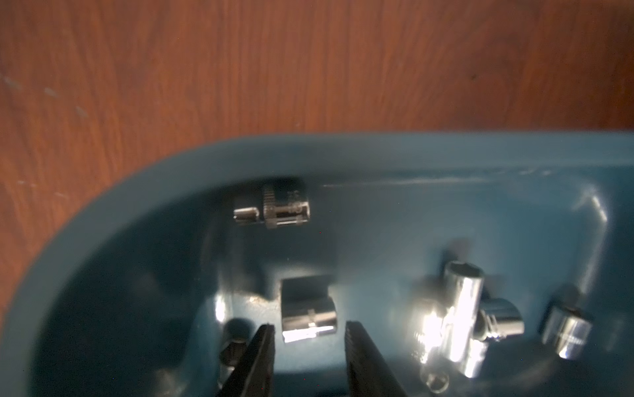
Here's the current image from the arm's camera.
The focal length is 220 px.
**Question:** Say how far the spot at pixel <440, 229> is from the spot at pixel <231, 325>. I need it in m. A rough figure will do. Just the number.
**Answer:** 0.12

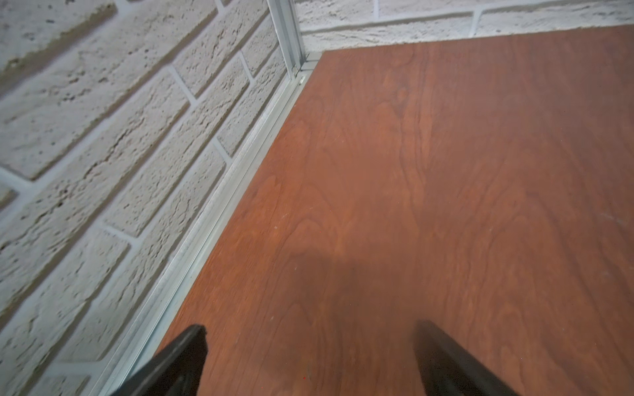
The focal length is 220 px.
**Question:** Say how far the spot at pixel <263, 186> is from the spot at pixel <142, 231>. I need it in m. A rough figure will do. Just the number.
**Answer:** 0.14

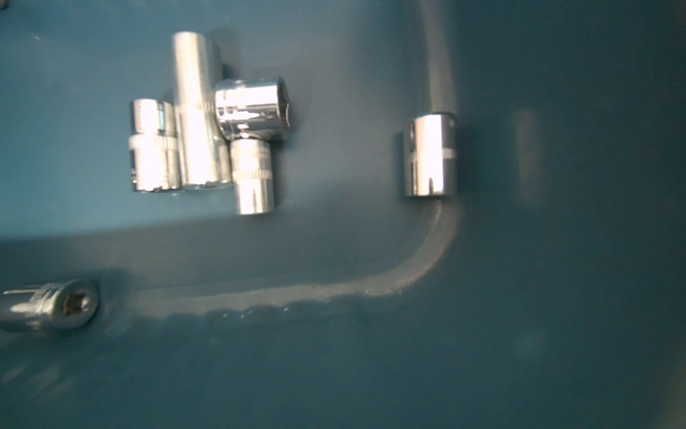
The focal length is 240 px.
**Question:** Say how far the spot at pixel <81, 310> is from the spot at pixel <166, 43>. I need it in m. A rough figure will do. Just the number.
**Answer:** 0.10

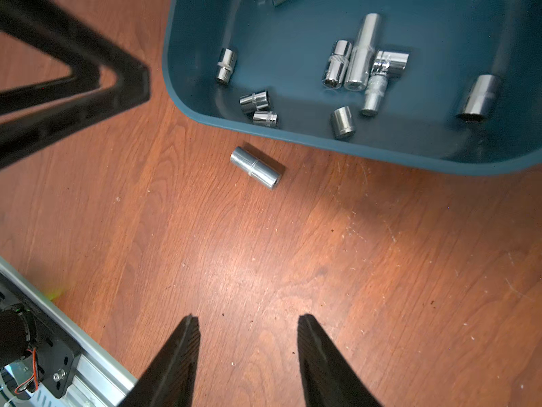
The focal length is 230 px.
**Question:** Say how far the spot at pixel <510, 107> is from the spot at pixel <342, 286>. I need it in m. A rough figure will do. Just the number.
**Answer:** 0.16

